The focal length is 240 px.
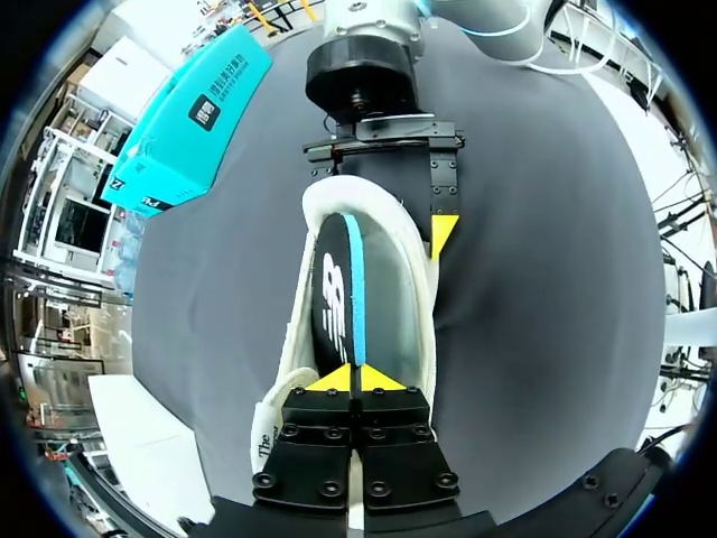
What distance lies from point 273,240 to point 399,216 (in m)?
0.178

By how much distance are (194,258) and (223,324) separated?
0.411ft

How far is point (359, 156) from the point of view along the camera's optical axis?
0.239 metres

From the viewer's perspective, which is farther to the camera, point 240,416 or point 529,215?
point 240,416

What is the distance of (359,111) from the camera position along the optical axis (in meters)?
0.145

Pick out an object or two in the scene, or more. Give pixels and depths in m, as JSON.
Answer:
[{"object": "insole", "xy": [335, 302], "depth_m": 0.118}]

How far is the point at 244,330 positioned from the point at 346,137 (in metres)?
0.227

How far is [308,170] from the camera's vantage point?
0.840 ft

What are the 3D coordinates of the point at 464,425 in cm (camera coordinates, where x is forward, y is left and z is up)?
(16.3, -9.5, -13.3)

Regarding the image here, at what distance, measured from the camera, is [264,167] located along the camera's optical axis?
0.282m

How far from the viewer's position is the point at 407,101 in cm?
12.9

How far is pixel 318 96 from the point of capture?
121 mm

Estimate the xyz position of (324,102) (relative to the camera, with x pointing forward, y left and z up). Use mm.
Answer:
(129, 22, 117)

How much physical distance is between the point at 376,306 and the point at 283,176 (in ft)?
0.714

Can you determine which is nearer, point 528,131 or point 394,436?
point 394,436

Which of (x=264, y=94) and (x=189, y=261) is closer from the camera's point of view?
(x=189, y=261)

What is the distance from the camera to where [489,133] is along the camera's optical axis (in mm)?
197

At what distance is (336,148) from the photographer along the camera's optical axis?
18.1cm
